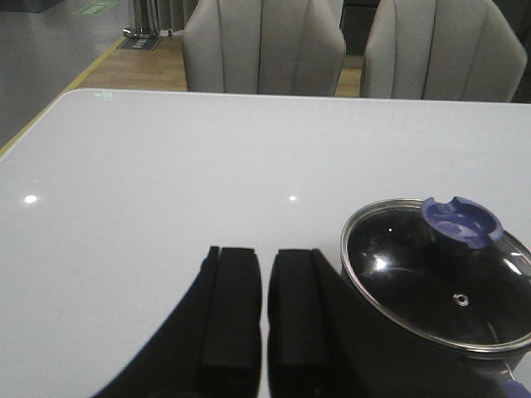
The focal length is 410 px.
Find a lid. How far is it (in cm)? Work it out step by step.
Location: (440, 267)
Opposite edges: (436, 203), (436, 342)
Size in the image = 342 − 203 = 139 px
Actual size ≈ 11.3 cm
Depth = focal length × actual size ÷ size in the image = 410 × 11.3 ÷ 139 = 33.3 cm
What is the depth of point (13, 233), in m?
0.48
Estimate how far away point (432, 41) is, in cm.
128.1
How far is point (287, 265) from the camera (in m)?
0.11
